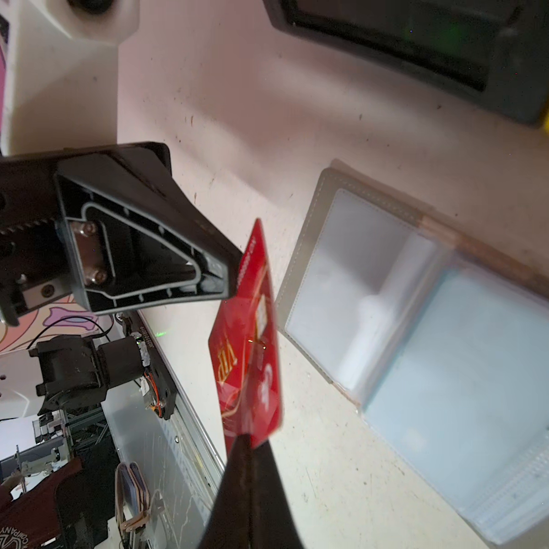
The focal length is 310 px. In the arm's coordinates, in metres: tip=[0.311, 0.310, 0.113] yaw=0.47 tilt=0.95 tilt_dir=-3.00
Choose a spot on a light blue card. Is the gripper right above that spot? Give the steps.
Light blue card: at (505, 380)
Going straight down, the gripper lands at: (393, 362)
Gap right in the picture ~ 0.042 m
Gap up in the picture ~ 0.009 m, ignoring height (the point only appears below the landing spot because of the viewpoint)
Picture right, in the arm's axes = (cos(yaw), sin(yaw)) = (cos(0.47), sin(0.47)) = (0.892, 0.453)
Picture up, in the arm's axes = (-sin(yaw), cos(yaw)) = (-0.453, 0.892)
Move = gap right * picture right + gap up * picture up = 0.042 * (0.892, 0.453) + 0.009 * (-0.453, 0.892) = (0.033, 0.027) m
Goal = tip + move = (0.311, 0.310) + (0.033, 0.027) = (0.344, 0.337) m
Length of the move = sqrt(0.033**2 + 0.027**2) = 0.043 m
Lined up (within 0.02 m)? 0.043 >= 0.02, so no
